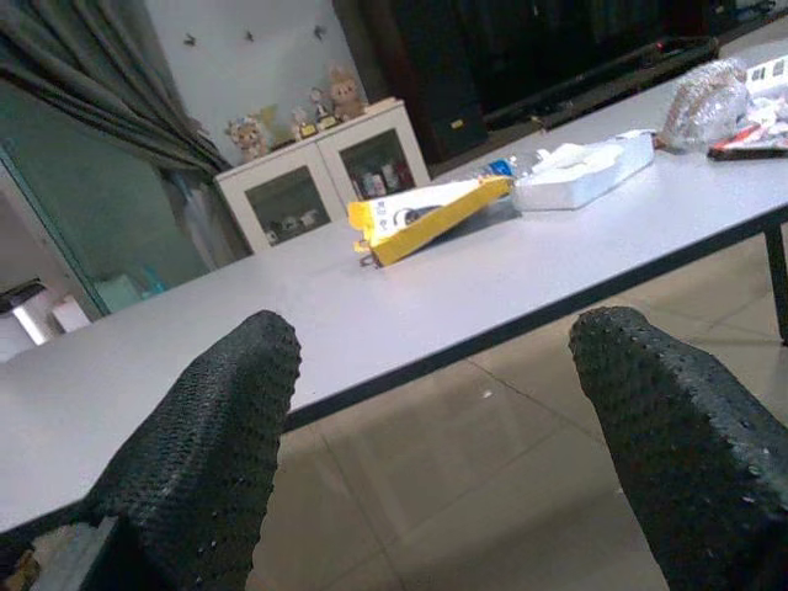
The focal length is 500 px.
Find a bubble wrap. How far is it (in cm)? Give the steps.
Position in the image: (712, 97)
Endpoints: (676, 94), (742, 116)
Span in the image = sqrt((742 - 676)^2 + (116 - 94)^2) = 70 px
Physical span: about 7.3 cm
Distance = focal length * physical span / span in the image = 500 * 7.3 / 70 = 52.1 cm
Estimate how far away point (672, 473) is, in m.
0.070
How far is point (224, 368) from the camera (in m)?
0.074
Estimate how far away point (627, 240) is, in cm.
41.1
